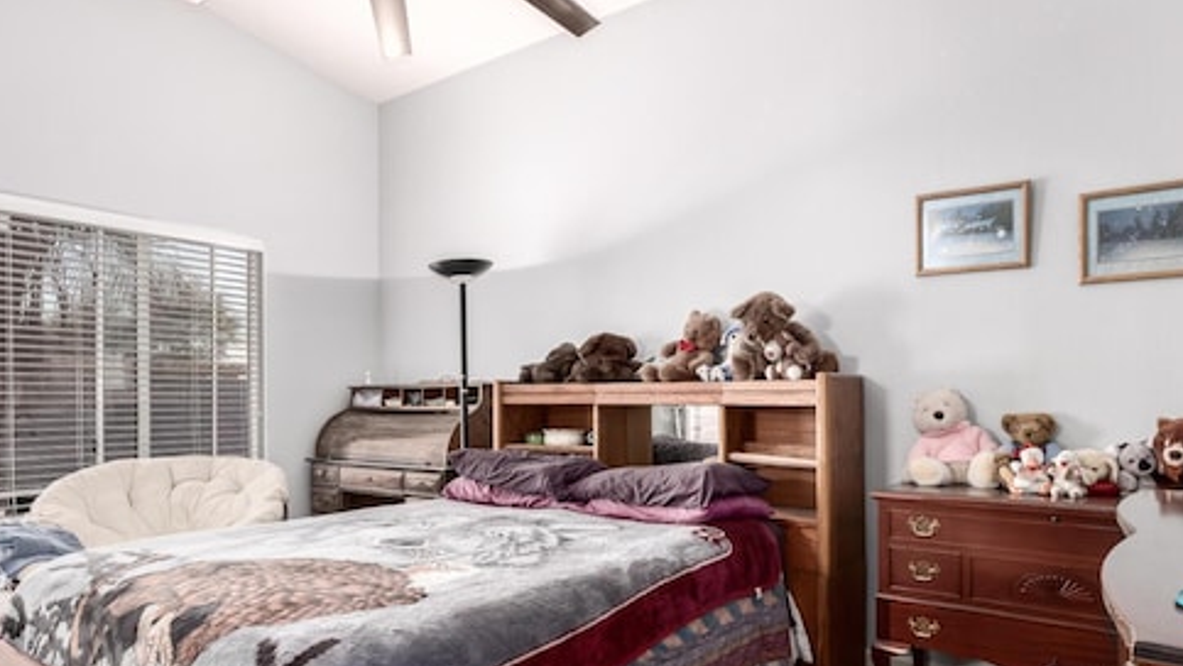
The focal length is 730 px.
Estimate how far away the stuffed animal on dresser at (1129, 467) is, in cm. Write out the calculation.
Edge pixels: (1128, 440), (1138, 490)
Physical size ≈ 17.0 cm
Size in pixels = √((1138 - 1128)² + (490 - 440)²) = 51 px
Distance = focal length × physical size / size in pixels = 730 × 17.0 / 51 = 243.3 cm
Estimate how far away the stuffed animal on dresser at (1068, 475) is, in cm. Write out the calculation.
Edge pixels: (1068, 450), (1068, 500)
Physical size ≈ 16.6 cm
Size in pixels = 500 - 450 = 50 px
Distance = focal length × physical size / size in pixels = 730 × 16.6 / 50 = 242.4 cm
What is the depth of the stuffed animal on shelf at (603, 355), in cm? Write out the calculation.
Edge pixels: (571, 364), (640, 364)
Physical size ≈ 34.8 cm
Size in pixels = 640 - 571 = 69 px
Distance = focal length × physical size / size in pixels = 730 × 34.8 / 69 = 368.2 cm
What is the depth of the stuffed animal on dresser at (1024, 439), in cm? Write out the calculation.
Edge pixels: (1013, 413), (1013, 473)
Physical size ≈ 22.4 cm
Size in pixels = 473 - 413 = 60 px
Distance = focal length × physical size / size in pixels = 730 × 22.4 / 60 = 272.5 cm
